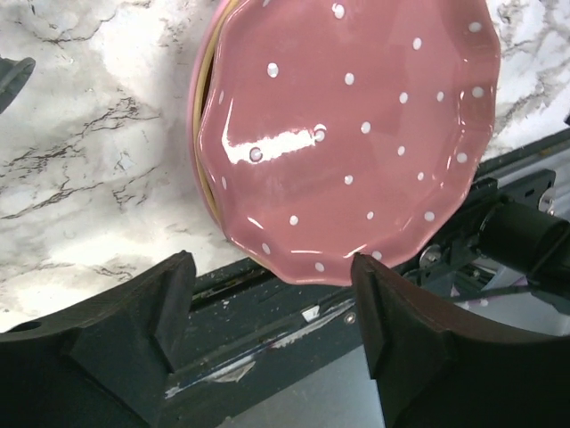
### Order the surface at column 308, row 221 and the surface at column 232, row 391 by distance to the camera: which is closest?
The surface at column 308, row 221

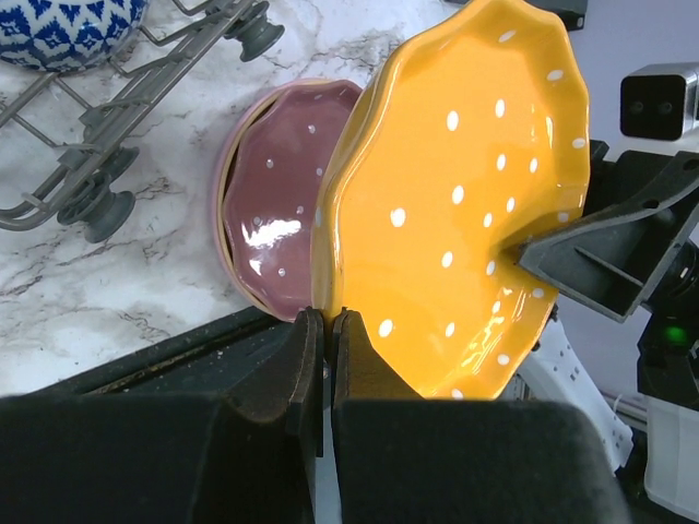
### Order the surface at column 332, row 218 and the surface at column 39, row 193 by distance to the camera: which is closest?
The surface at column 332, row 218

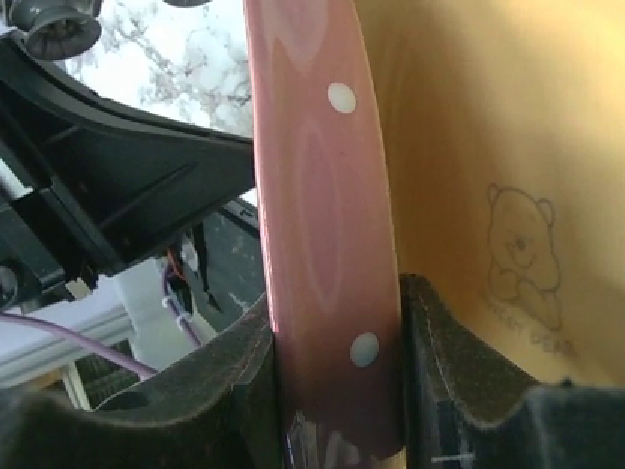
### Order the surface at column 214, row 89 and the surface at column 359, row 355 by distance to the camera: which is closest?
The surface at column 359, row 355

